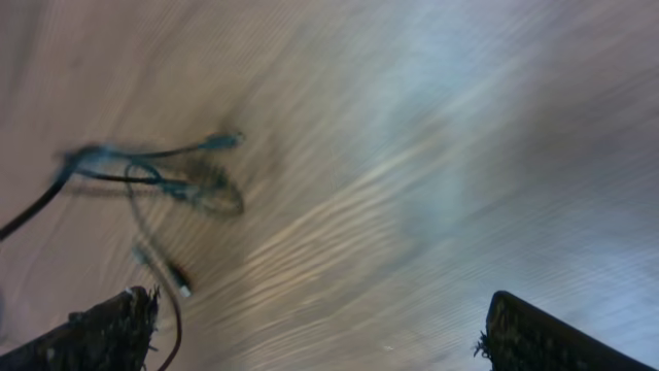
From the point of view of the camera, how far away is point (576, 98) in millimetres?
197

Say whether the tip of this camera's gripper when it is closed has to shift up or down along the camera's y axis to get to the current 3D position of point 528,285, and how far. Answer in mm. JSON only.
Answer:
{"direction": "down", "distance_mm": 38}

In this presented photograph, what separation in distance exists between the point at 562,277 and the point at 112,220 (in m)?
0.481

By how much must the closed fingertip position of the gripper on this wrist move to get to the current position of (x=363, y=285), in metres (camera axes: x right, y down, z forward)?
(0.033, 0.055, 0.198)

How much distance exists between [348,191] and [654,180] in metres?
0.192

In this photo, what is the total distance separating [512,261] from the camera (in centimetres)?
23.6

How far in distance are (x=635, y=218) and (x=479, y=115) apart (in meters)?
0.110

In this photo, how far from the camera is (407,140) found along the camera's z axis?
24.6 cm

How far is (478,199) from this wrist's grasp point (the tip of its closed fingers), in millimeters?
178

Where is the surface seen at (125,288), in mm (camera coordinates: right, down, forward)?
(-278, 144, 456)

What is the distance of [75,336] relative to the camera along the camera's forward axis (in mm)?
65

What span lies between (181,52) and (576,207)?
1.121 ft

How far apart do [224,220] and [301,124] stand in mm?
137

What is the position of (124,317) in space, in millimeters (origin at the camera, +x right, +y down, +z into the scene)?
(-47, 31, 77)

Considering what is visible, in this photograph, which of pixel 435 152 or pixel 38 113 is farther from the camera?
pixel 38 113

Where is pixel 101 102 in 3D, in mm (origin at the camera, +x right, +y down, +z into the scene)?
(-258, -93, 379)

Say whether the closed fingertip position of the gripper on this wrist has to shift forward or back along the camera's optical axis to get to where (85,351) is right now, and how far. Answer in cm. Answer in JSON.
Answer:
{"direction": "back", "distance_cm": 2.9}

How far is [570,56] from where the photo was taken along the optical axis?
19.3 cm

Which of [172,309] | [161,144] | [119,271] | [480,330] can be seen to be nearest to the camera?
[480,330]

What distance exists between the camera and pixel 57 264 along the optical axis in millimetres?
520

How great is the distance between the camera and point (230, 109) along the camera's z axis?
0.305 m

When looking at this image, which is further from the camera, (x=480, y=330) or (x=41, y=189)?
(x=41, y=189)

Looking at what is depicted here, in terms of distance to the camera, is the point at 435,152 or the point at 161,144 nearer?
the point at 435,152

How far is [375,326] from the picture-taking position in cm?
29.9

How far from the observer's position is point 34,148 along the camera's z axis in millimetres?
464

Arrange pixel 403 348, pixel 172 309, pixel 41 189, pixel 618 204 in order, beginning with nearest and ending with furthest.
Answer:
pixel 618 204 → pixel 403 348 → pixel 172 309 → pixel 41 189

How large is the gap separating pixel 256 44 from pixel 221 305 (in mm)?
281
